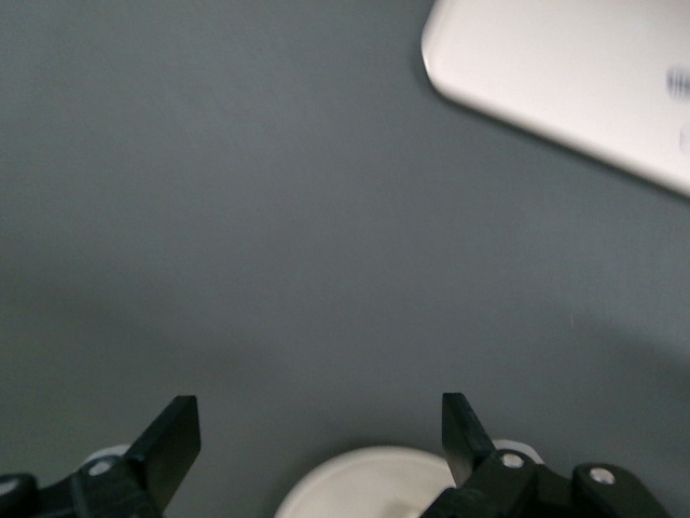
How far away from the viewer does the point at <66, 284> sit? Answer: 35.0 centimetres
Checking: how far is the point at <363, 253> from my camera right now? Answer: 33.9 centimetres
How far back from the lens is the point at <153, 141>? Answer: 34.5 centimetres
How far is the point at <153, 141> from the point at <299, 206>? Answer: 13.4 centimetres
